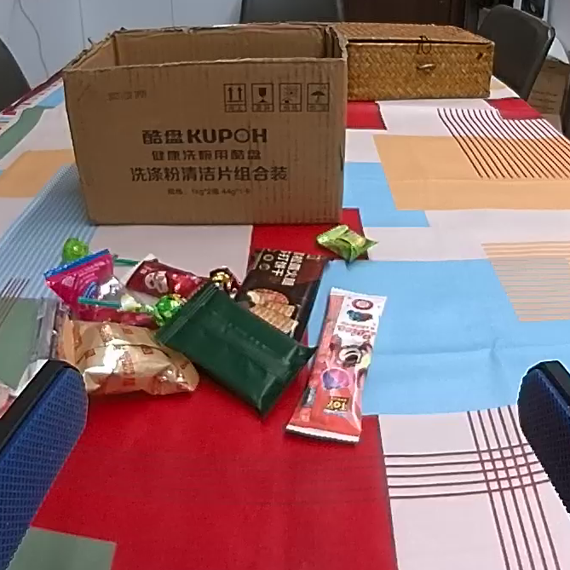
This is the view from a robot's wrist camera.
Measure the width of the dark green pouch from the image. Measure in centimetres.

4.5 centimetres

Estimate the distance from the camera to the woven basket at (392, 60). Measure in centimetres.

73.4 centimetres

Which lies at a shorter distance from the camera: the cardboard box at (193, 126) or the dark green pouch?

The dark green pouch

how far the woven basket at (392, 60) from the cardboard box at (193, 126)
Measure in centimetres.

42.3 centimetres

